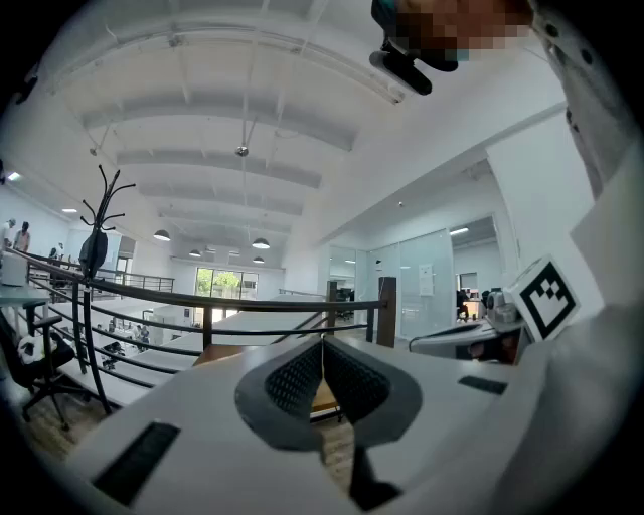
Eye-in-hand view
<question>distance between the black railing near (200, 301) and point (211, 243)?</question>
<answer>6.71 m</answer>
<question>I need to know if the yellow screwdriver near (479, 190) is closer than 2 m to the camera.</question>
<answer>I don't see the yellow screwdriver anywhere in the frame.</answer>
